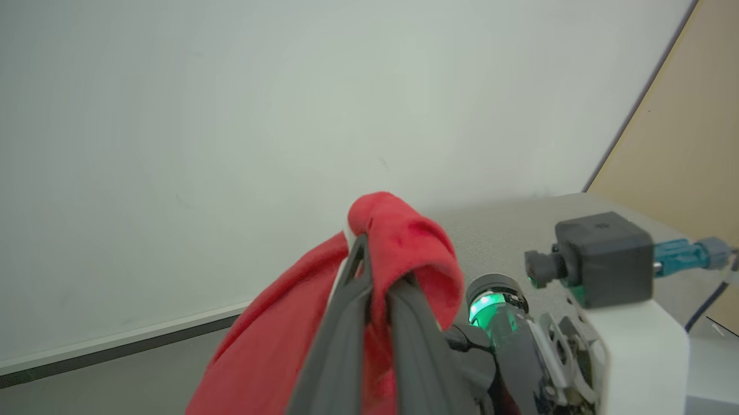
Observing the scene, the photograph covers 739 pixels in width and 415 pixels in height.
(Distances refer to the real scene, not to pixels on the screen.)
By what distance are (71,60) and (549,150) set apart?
135.3cm

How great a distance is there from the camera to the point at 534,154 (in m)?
1.081

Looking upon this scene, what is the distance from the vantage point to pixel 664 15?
93.5 centimetres

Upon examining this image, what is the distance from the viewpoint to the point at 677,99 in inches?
40.08

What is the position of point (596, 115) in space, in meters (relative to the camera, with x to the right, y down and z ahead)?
(0.971, -0.442, 1.181)

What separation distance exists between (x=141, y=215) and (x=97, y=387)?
0.393 meters

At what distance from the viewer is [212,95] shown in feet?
1.474

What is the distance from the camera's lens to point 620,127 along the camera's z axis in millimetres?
1349

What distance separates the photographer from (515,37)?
2.339 feet

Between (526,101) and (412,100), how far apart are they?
1.510 feet

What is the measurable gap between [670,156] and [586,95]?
1.455 ft

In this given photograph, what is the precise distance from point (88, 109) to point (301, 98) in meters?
0.311

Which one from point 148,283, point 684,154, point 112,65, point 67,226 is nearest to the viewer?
point 112,65

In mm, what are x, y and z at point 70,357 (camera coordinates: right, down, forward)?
(-596, 277, 526)

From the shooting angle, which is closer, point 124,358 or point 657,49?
point 124,358

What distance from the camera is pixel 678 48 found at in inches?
38.99

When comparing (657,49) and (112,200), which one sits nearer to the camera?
(112,200)

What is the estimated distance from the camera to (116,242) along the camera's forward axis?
48.0cm

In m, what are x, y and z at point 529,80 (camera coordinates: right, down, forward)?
(0.476, -0.412, 0.831)

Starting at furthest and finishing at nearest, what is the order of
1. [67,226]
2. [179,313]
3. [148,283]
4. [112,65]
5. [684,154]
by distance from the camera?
1. [684,154]
2. [179,313]
3. [148,283]
4. [67,226]
5. [112,65]

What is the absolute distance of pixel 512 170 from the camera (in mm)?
1053

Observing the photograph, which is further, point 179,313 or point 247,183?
point 179,313

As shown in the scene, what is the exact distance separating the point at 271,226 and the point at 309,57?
1.149ft
